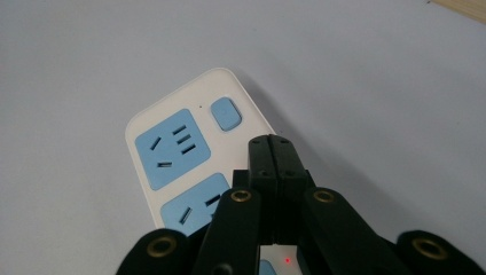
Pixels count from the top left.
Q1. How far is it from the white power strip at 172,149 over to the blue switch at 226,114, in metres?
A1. It's about 0.033 m.

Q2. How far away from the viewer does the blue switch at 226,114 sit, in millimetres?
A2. I'd say 126 mm.

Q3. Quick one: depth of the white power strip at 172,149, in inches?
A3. The camera is 5.0 in from the white power strip at 172,149.

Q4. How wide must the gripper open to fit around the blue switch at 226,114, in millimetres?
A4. Best guess: 12 mm.

